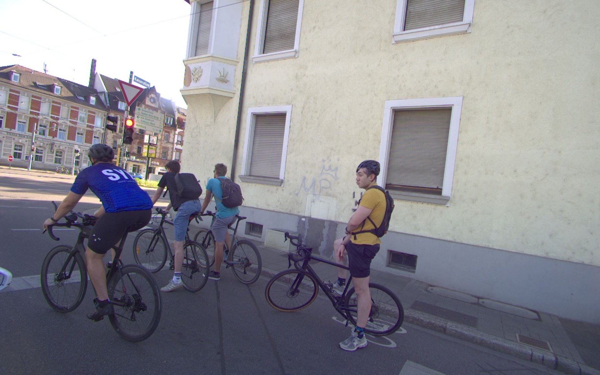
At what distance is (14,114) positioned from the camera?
4414cm

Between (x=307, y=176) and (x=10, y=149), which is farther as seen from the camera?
(x=10, y=149)

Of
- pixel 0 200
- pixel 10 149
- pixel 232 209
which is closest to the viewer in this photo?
pixel 232 209

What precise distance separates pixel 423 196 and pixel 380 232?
11.0 ft

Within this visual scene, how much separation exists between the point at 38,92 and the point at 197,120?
51757mm

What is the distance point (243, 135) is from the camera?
29.4 ft

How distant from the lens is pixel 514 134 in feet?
18.4

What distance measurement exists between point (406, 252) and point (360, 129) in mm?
2821

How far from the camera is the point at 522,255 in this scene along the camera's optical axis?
17.7ft

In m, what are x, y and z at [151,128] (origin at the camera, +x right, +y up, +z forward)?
(-5.26, 2.26, 10.80)

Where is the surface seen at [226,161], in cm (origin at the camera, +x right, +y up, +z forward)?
(-224, 99, 926)

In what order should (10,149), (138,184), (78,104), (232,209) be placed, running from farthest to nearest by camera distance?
(78,104) → (10,149) → (232,209) → (138,184)

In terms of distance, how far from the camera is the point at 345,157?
7.27 meters

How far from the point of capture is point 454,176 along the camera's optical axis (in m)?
6.04

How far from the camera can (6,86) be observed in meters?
43.1

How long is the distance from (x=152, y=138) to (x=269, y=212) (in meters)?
30.1

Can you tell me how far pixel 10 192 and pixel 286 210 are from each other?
40.8 feet

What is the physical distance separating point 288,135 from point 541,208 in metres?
5.56

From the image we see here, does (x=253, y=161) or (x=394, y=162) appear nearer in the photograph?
(x=394, y=162)

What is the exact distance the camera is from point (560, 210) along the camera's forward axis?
5183 millimetres

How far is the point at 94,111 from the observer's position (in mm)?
52873

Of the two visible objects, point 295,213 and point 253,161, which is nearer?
point 295,213

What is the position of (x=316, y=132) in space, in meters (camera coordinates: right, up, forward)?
(0.37, 1.51, 7.71)
